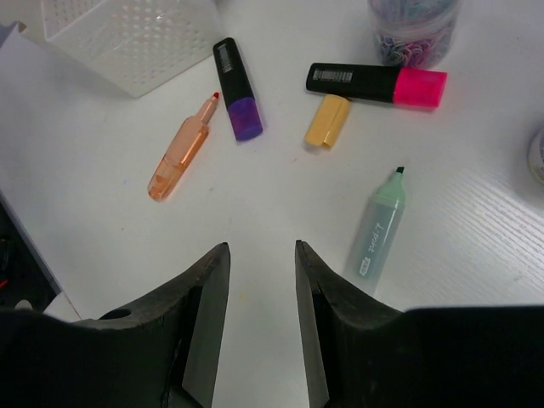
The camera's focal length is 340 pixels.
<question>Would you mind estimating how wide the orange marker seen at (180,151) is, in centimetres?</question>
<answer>about 2.6 centimetres</answer>
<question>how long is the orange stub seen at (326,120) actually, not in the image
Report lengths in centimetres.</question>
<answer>about 4.3 centimetres</answer>
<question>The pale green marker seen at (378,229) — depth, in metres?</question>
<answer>about 0.234 metres</answer>
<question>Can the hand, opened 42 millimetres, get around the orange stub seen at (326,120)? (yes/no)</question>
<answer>yes</answer>
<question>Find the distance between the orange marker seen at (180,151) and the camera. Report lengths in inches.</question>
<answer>about 12.3 inches</answer>
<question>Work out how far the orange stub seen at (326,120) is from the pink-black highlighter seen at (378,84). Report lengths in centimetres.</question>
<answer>about 4.6 centimetres</answer>
